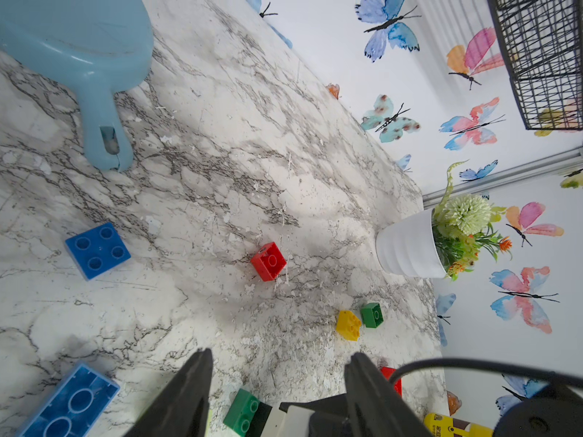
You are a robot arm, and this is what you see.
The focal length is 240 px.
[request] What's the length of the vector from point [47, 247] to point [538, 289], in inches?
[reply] Roughly 35.4 inches.
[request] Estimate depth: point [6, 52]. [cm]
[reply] Roughly 17.8 centimetres.
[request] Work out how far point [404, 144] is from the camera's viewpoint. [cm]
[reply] It's 66.3 centimetres away.
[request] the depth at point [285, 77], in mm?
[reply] Estimated at 435 millimetres.
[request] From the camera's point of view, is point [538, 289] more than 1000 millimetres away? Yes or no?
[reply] no
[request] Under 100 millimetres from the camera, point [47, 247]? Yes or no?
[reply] no
